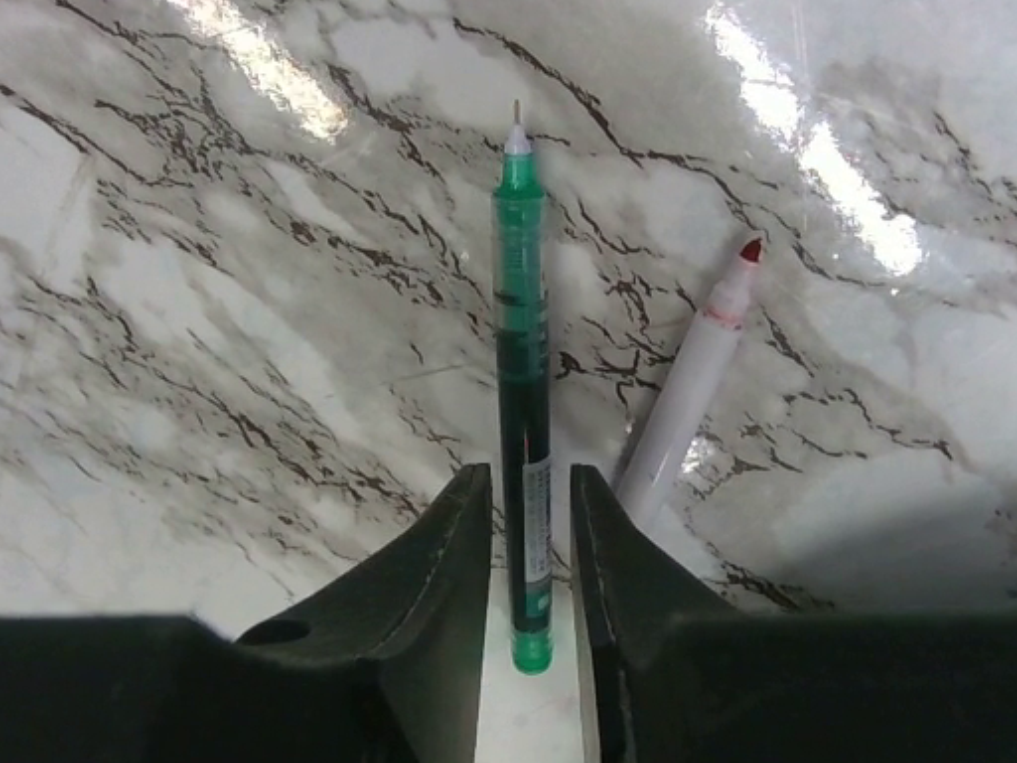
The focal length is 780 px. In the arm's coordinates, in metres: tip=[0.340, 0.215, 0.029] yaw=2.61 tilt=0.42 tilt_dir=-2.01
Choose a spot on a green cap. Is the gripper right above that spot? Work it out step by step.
Green cap: pixel (531, 648)
Where the gripper would land: (530, 477)
Gap right in the picture ≈ -0.002 m
Gap up in the picture ≈ -0.049 m
Picture right, in the arm's axes = (cos(yaw), sin(yaw)) = (cos(2.61), sin(2.61)) = (-0.862, 0.507)
Picture up, in the arm's axes = (-sin(yaw), cos(yaw)) = (-0.507, -0.862)
Move = gap right * picture right + gap up * picture up = -0.002 * (-0.862, 0.507) + (-0.049) * (-0.507, -0.862) = (0.027, 0.041) m
New position = tip + move = (0.340, 0.215) + (0.027, 0.041) = (0.367, 0.256) m
Distance to move = sqrt(0.027^2 + 0.041^2) = 0.049 m
Lined up (within 0.02 m)? 0.049 >= 0.02, so no
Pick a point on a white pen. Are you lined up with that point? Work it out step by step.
White pen: pixel (708, 346)
Where the gripper would land: (530, 477)
Gap right in the picture ≈ 0.032 m
Gap up in the picture ≈ 0.027 m
Picture right, in the arm's axes = (cos(yaw), sin(yaw)) = (cos(2.61), sin(2.61)) = (-0.862, 0.507)
Picture up, in the arm's axes = (-sin(yaw), cos(yaw)) = (-0.507, -0.862)
Move = gap right * picture right + gap up * picture up = 0.032 * (-0.862, 0.507) + 0.027 * (-0.507, -0.862) = (-0.041, -0.007) m
New position = tip + move = (0.340, 0.215) + (-0.041, -0.007) = (0.299, 0.208) m
Distance to move = sqrt((-0.041)^2 + (-0.007)^2) = 0.042 m
Lined up (within 0.02 m)? 0.042 >= 0.02, so no
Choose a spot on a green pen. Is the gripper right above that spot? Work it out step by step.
Green pen: pixel (519, 195)
Where the gripper would land: (530, 477)
Gap right in the picture ≈ -0.001 m
Gap up in the picture ≈ 0.053 m
Picture right, in the arm's axes = (cos(yaw), sin(yaw)) = (cos(2.61), sin(2.61)) = (-0.862, 0.507)
Picture up, in the arm's axes = (-sin(yaw), cos(yaw)) = (-0.507, -0.862)
Move = gap right * picture right + gap up * picture up = -0.001 * (-0.862, 0.507) + 0.053 * (-0.507, -0.862) = (-0.026, -0.046) m
New position = tip + move = (0.340, 0.215) + (-0.026, -0.046) = (0.314, 0.169) m
Distance to move = sqrt((-0.026)^2 + (-0.046)^2) = 0.053 m
Lined up (within 0.02 m)? 0.053 >= 0.02, so no
